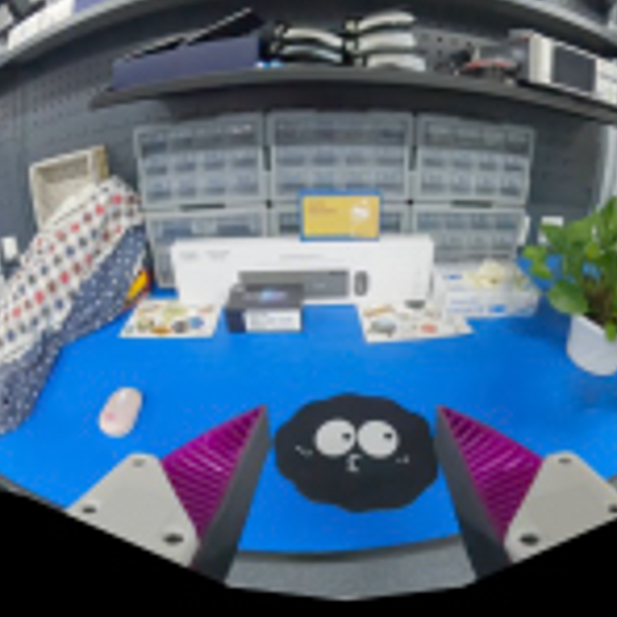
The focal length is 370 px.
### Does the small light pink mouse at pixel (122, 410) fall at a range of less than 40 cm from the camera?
Nope

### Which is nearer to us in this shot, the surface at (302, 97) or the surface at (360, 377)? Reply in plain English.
Pretty sure it's the surface at (360, 377).

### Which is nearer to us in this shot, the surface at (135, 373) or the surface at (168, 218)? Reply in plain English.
The closer one is the surface at (135, 373).

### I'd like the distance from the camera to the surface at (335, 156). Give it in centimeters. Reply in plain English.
Roughly 67.4 cm.

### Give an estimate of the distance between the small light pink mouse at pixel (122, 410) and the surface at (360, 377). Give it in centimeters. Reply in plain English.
Best guess: 37.8 cm.

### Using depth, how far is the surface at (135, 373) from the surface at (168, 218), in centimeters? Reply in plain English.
Somewhere around 34.5 cm.

